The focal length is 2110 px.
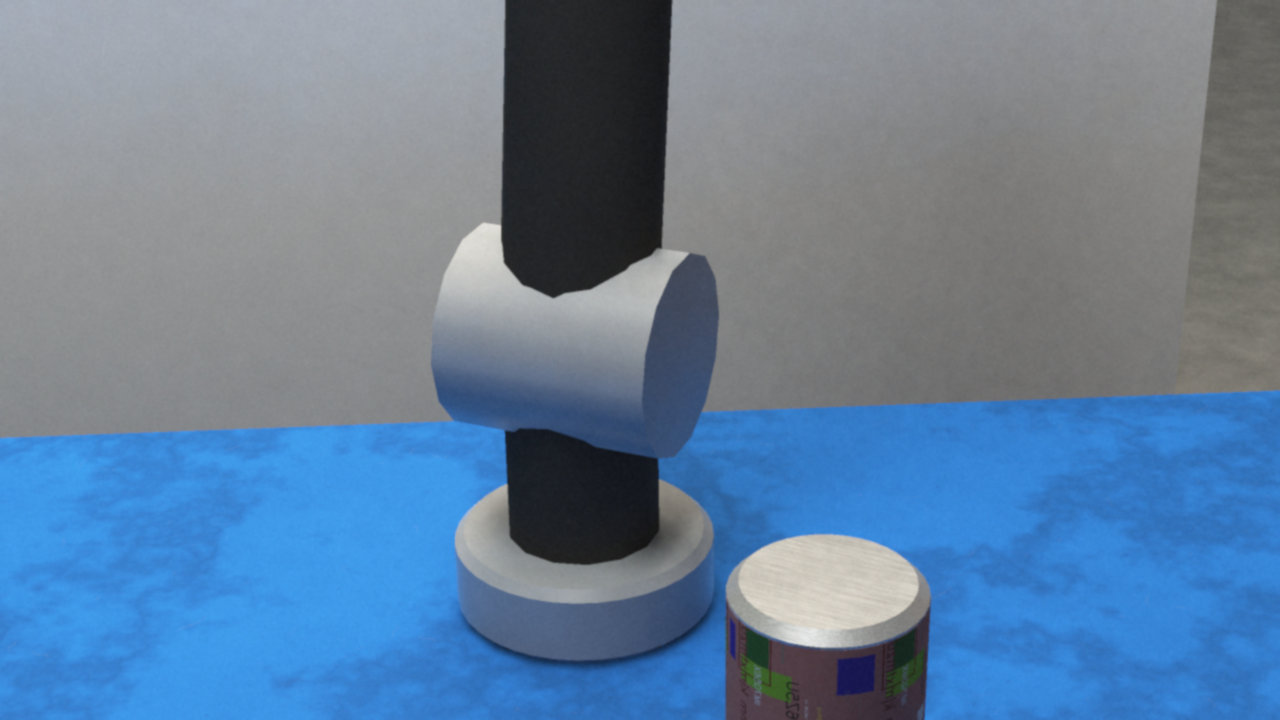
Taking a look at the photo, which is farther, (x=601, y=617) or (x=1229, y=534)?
(x=1229, y=534)

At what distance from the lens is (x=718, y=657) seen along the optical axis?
0.858 metres

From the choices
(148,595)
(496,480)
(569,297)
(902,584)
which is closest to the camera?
(902,584)

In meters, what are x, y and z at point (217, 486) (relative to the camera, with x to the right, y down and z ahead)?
(-0.199, 0.060, 0.992)

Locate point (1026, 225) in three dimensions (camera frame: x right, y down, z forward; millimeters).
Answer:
(244, -85, 1328)

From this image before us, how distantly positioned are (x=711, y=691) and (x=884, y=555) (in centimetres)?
16.6

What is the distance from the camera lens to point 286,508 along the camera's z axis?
38.29 inches

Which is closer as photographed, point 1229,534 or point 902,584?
point 902,584

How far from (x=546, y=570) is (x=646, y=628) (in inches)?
1.84

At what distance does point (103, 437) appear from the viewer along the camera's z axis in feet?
3.408

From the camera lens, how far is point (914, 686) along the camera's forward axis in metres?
0.674

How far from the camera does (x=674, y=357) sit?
2.703 feet

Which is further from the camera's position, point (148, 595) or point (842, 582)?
point (148, 595)

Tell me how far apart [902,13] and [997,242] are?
165mm

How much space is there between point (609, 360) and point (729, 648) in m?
0.155

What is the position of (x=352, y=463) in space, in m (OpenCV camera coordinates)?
(-0.138, 0.050, 1.011)

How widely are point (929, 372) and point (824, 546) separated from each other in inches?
26.99

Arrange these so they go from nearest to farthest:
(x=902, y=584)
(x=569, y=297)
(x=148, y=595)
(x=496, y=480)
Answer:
1. (x=902, y=584)
2. (x=569, y=297)
3. (x=148, y=595)
4. (x=496, y=480)

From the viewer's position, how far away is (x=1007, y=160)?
130.9 centimetres

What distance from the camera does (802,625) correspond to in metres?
0.656

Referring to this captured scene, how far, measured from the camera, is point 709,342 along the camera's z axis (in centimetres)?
86.0

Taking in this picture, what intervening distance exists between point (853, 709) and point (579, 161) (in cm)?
24.3

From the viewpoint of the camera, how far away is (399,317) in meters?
1.334
